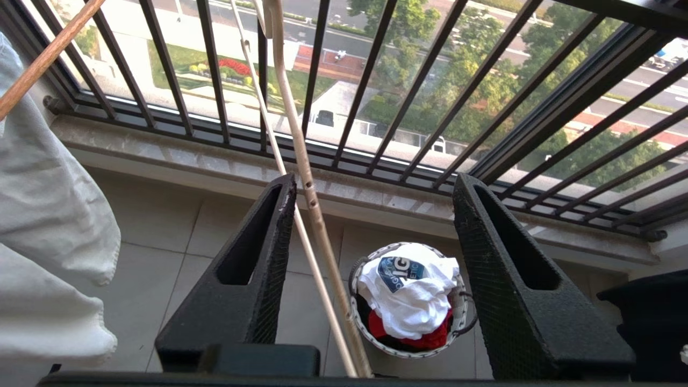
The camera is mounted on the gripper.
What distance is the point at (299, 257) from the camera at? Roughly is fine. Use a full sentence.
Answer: As far as I can tell, the point at (299, 257) is 144 centimetres from the camera.
